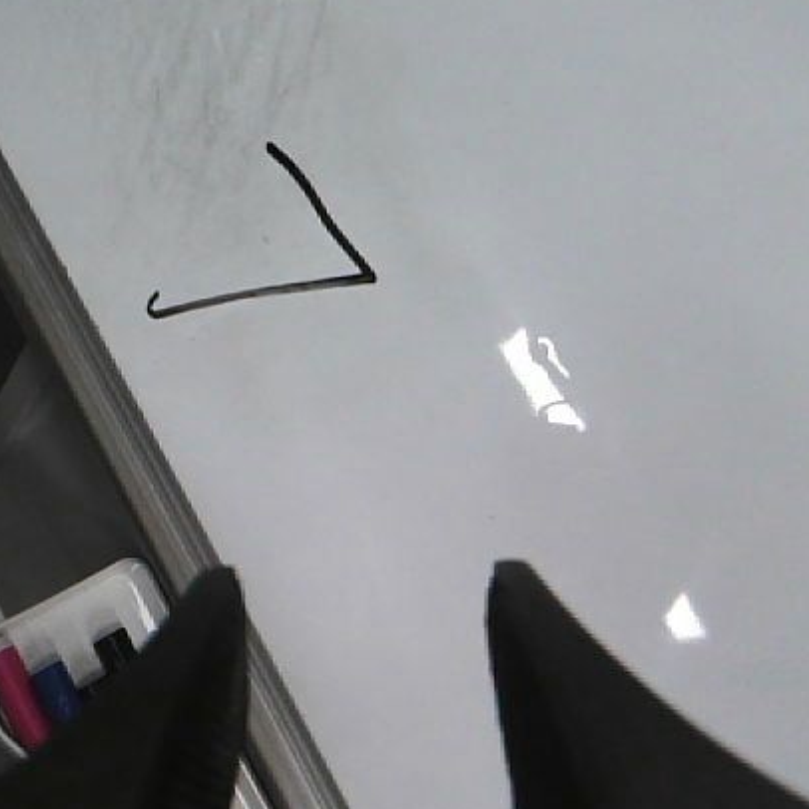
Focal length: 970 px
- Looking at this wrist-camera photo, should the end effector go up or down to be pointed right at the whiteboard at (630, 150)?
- up
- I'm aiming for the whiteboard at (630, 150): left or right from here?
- right
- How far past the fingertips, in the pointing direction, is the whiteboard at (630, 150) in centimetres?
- about 19.8 cm
